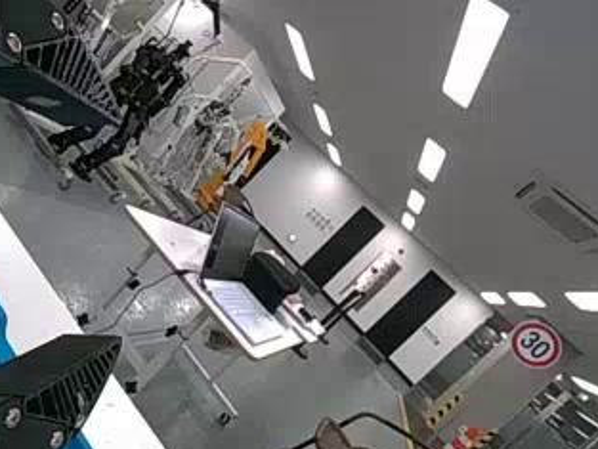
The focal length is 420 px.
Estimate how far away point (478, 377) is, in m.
7.14
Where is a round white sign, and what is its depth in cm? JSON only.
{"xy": [535, 339], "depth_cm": 415.1}
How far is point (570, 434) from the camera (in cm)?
834.7
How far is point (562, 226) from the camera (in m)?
3.79
